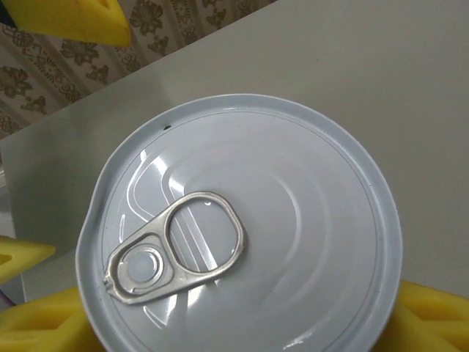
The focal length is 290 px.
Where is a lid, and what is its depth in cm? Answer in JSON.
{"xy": [311, 284], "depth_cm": 6.0}
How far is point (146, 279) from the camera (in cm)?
6.3
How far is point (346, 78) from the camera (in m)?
0.166
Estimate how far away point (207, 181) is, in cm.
7.3
